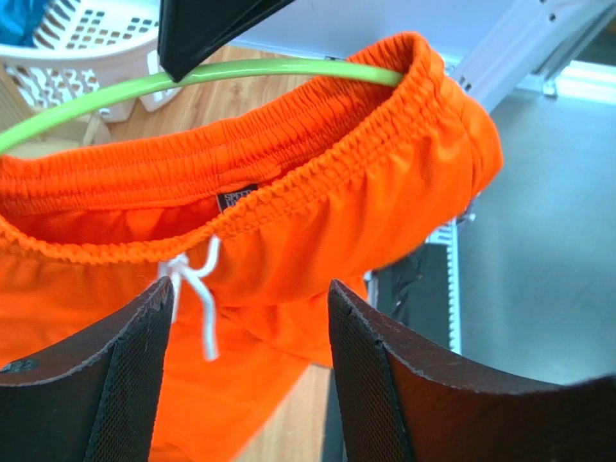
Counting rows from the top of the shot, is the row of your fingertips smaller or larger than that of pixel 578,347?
smaller
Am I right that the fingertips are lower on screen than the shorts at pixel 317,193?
yes
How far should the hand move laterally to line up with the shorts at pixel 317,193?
3.8 centimeters right
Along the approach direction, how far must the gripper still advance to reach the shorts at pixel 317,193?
9.5 centimeters
